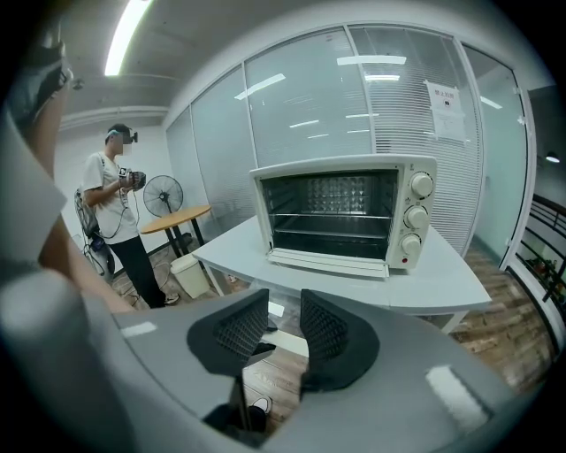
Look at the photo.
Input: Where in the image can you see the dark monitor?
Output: Dark monitor not found.
Input: Which one's further back, the point at (x=263, y=171) or the fan?
Output: The fan.
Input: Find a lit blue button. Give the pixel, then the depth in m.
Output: Can't see any lit blue button.
